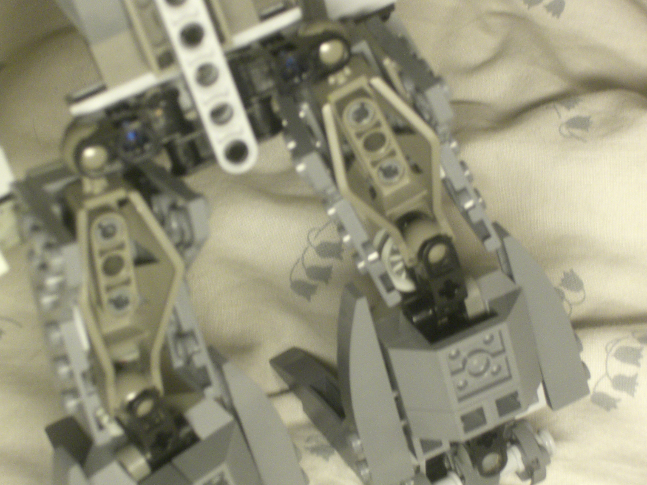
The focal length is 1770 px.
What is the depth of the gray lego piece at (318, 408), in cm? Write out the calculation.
Opposite edges: (280, 353), (367, 475)
Real span ≈ 3.3 cm
Span in the image = √((367 − 280)² + (475 − 353)²) = 150 px
Depth = focal length × real span ÷ span in the image = 1770 × 3.3 ÷ 150 = 38.9 cm
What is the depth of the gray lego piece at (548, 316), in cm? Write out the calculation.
Opposite edges: (497, 224), (554, 409)
Real span ≈ 4.3 cm
Span in the image = √((554 − 497)² + (409 − 224)²) = 194 px
Depth = focal length × real span ÷ span in the image = 1770 × 4.3 ÷ 194 = 39.2 cm
